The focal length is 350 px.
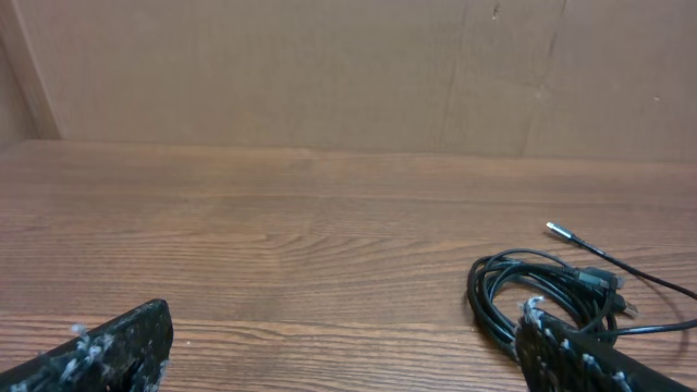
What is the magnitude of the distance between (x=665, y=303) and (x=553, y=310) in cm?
11.4

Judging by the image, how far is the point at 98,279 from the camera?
33.2 centimetres

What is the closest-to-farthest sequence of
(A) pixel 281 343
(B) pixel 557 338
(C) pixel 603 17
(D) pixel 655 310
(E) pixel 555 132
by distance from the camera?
(B) pixel 557 338 < (A) pixel 281 343 < (D) pixel 655 310 < (C) pixel 603 17 < (E) pixel 555 132

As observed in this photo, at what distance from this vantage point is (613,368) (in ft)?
0.207

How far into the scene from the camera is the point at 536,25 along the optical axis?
0.526 meters

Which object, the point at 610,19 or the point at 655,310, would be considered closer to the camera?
the point at 655,310

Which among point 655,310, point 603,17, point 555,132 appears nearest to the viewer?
point 655,310

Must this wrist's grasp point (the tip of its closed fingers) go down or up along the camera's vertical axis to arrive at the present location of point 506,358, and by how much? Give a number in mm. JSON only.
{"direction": "down", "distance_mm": 93}

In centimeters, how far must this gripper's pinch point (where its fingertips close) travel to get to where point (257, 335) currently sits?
21.9

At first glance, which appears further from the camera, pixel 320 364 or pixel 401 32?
pixel 401 32

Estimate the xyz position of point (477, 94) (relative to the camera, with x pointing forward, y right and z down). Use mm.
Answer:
(576, 209, -167)

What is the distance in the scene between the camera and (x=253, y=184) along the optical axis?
0.503 m

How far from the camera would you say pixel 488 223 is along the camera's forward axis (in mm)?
436

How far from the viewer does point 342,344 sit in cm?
28.1

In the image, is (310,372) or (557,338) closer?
(557,338)

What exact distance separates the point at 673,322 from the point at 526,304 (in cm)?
12.6

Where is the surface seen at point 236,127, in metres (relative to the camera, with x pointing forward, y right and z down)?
(0.609, -0.194, -0.118)

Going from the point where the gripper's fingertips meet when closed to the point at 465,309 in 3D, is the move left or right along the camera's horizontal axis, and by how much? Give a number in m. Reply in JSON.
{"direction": "right", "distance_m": 0.105}

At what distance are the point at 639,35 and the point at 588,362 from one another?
0.667m

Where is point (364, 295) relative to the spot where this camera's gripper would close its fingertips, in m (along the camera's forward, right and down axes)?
(0.232, 0.014, 0.058)

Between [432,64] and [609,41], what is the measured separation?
269 mm

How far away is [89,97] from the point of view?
0.586 meters

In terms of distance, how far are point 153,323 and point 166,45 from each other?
58.1 centimetres

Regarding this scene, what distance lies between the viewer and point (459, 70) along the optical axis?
1.832 ft

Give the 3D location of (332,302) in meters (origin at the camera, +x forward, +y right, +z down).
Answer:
(0.319, -0.015, 0.095)

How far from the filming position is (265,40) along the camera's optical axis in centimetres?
54.0

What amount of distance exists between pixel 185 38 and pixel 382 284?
476 millimetres
